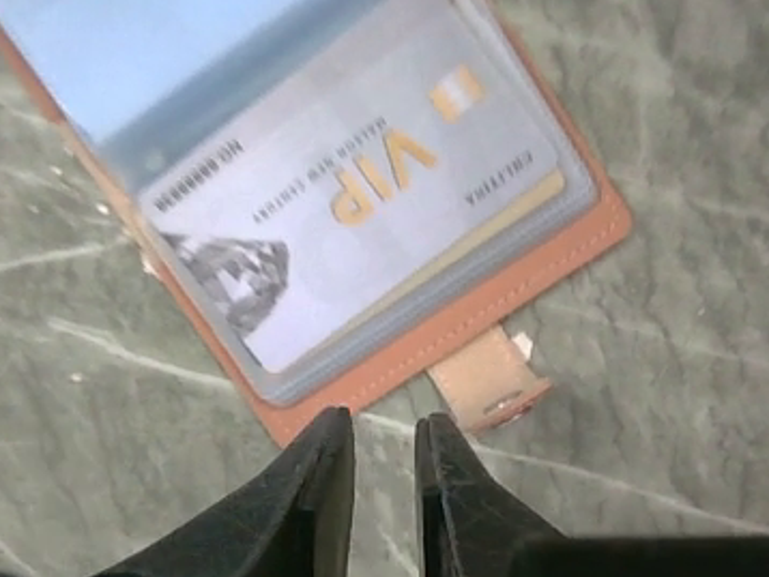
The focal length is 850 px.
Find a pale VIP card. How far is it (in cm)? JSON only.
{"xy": [329, 200], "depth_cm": 19.8}
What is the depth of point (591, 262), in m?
0.208
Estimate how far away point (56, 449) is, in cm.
22.3
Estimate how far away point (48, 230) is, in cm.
21.5
